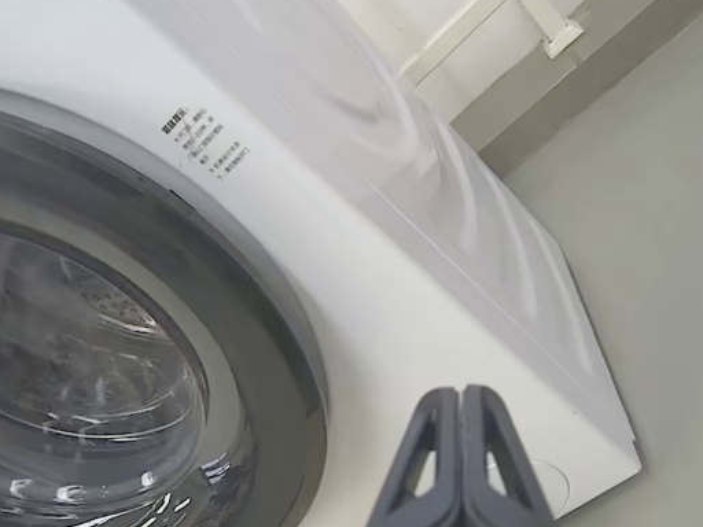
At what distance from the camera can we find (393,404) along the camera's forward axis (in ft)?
1.650

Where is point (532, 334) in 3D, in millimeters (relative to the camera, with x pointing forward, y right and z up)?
(519, 143, -55)

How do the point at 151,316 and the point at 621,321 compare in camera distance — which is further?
the point at 621,321

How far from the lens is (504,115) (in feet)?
3.703

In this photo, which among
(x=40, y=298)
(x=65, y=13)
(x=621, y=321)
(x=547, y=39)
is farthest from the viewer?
(x=547, y=39)

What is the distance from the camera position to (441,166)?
23.49 inches

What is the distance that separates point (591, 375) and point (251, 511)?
0.308 m

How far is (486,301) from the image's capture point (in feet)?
1.602

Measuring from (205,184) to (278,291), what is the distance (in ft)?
0.252

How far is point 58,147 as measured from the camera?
0.371m

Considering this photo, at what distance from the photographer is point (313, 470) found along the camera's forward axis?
19.65 inches

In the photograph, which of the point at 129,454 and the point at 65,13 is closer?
the point at 65,13

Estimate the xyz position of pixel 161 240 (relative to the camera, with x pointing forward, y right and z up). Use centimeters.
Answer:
(39.9, -10.7, 1.3)

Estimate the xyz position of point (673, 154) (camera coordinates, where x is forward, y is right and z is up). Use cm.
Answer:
(84.7, 42.3, 14.6)

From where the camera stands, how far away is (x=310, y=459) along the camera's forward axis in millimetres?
490

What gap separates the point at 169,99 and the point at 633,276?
56.9 cm

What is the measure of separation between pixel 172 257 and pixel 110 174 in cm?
5.9

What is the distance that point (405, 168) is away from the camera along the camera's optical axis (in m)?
0.522

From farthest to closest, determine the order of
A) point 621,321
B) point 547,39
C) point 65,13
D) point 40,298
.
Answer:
point 547,39, point 621,321, point 40,298, point 65,13

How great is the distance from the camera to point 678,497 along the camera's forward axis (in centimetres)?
51.9

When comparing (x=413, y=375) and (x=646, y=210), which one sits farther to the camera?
(x=646, y=210)

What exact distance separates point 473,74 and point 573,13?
20.1 centimetres

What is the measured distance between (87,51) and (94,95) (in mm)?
24
